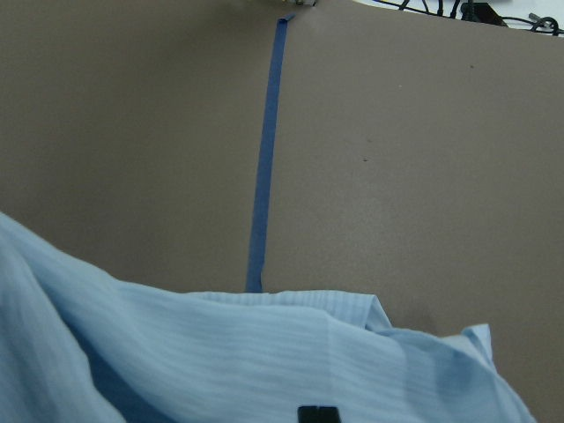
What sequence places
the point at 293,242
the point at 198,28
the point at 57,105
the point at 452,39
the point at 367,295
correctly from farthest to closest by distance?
the point at 452,39 → the point at 198,28 → the point at 57,105 → the point at 293,242 → the point at 367,295

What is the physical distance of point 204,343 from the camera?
0.188 m

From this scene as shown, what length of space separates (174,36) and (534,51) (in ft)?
1.185

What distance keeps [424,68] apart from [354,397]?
0.309 m

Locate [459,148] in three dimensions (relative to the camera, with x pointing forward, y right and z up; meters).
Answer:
(0.327, 0.141, 0.050)

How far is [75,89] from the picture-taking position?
30.8 centimetres

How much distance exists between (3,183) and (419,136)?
0.298 metres

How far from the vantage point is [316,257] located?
0.255 m

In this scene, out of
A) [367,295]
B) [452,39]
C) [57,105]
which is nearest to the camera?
[367,295]

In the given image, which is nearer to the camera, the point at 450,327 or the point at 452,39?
the point at 450,327

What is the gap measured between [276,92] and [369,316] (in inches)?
7.72

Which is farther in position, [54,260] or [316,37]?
[316,37]

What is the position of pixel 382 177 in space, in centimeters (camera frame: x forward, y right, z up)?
(29.9, 7.3, 2.4)

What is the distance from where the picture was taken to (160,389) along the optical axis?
6.84 inches

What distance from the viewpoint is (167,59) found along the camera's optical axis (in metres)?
0.340

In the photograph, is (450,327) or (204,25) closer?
(450,327)

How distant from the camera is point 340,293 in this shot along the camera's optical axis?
9.16 inches

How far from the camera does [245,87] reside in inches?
13.13

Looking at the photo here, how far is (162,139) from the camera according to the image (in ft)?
0.957

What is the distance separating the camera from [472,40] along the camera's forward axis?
1.364ft

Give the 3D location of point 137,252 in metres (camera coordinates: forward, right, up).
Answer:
(0.241, -0.086, -0.025)

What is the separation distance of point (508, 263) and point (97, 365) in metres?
0.252

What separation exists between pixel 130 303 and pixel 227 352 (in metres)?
0.053
